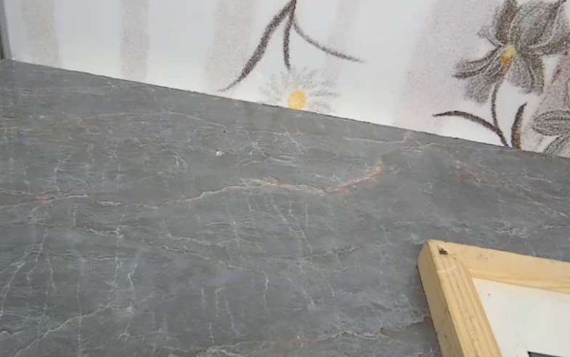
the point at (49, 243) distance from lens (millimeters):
277
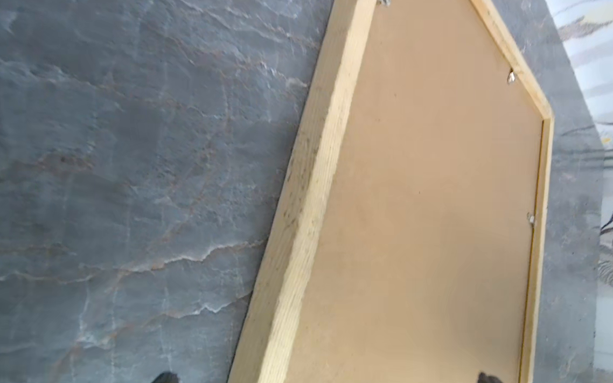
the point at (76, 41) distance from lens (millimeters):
125
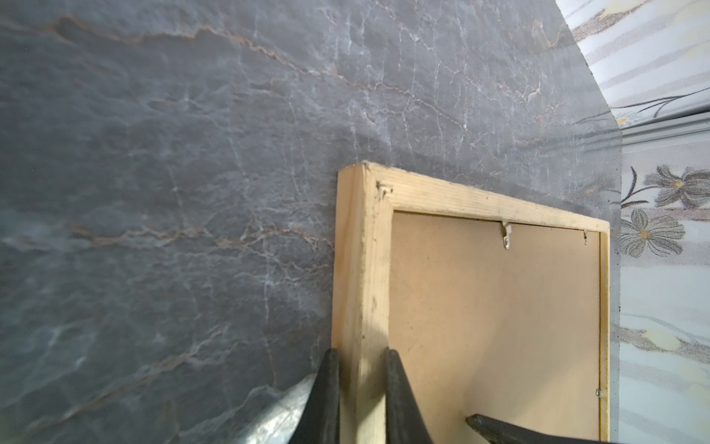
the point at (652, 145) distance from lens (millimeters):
556
